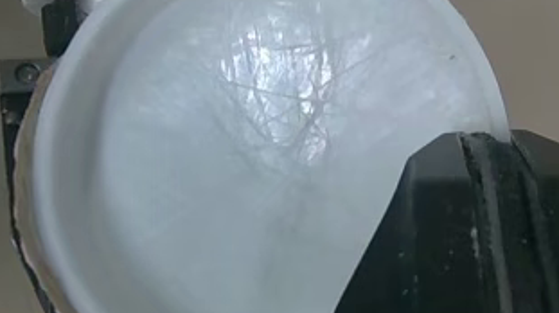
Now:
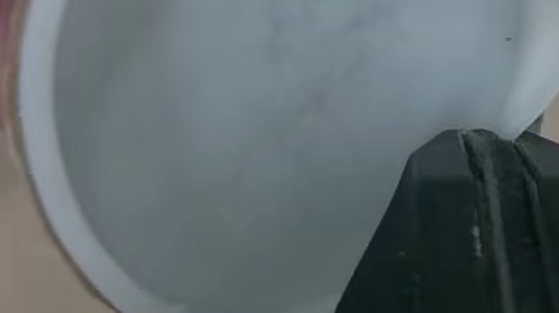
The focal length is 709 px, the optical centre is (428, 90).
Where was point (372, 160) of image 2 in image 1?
hidden
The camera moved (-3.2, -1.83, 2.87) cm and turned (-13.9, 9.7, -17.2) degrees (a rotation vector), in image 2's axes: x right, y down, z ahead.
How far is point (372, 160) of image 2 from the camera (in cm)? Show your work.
Same point in image 1: hidden, so can't triangulate
Depth ~ 10.8 cm
